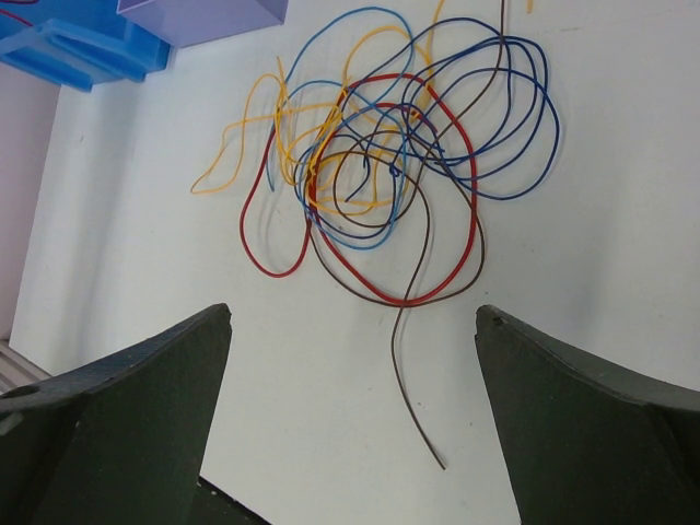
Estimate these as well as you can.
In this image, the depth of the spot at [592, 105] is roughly 9.8 in.
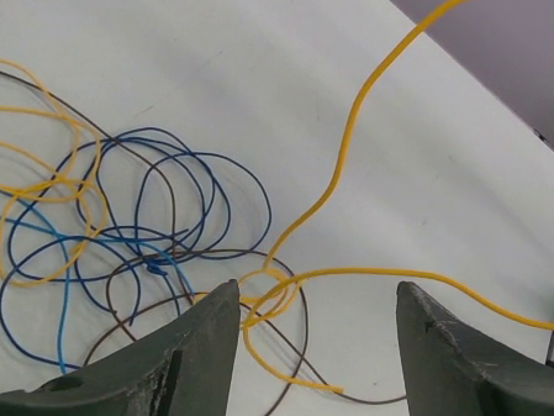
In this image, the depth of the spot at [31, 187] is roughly 12.0 in.
